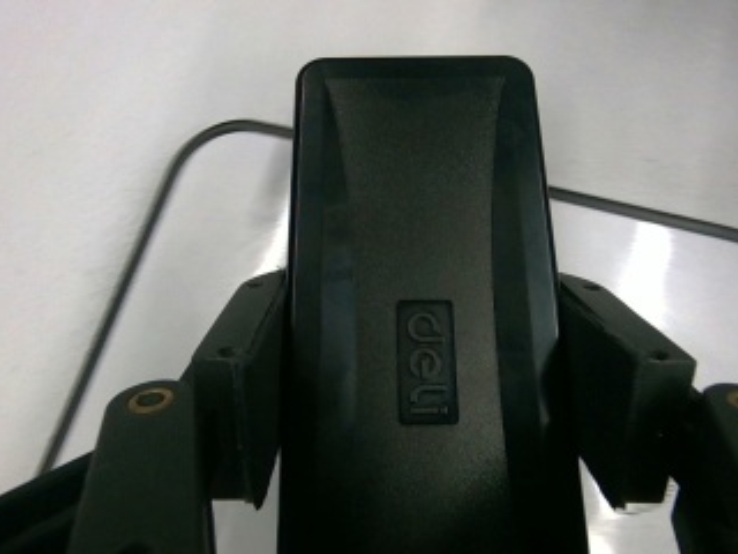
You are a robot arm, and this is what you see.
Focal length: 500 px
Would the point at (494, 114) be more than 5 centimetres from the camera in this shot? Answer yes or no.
yes
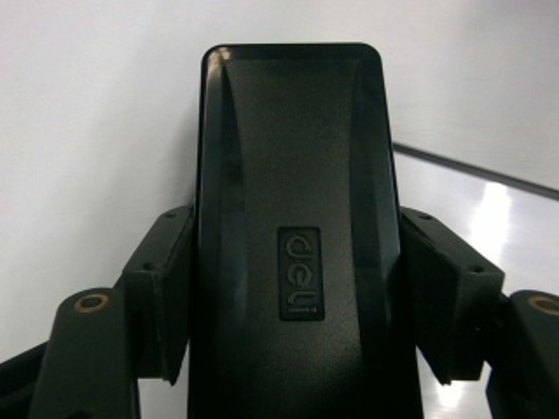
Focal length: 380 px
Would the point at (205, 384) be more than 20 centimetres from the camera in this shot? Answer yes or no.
no
